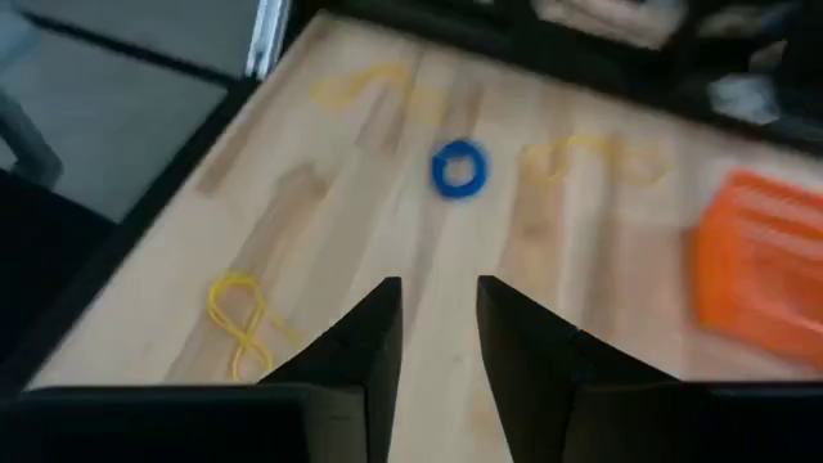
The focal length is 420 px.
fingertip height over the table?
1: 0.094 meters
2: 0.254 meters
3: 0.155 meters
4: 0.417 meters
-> 3
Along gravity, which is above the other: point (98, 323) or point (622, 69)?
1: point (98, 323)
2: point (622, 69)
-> 2
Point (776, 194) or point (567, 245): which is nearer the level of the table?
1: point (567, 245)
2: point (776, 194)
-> 1
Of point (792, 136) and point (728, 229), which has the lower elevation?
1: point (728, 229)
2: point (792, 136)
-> 2
